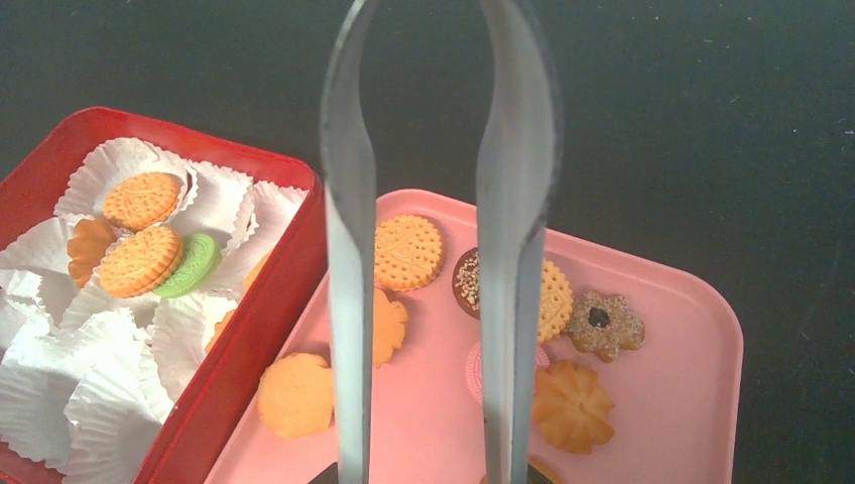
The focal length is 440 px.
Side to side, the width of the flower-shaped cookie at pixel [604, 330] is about 4 centimeters.
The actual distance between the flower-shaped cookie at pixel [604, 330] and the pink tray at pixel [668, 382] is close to 4 centimeters.
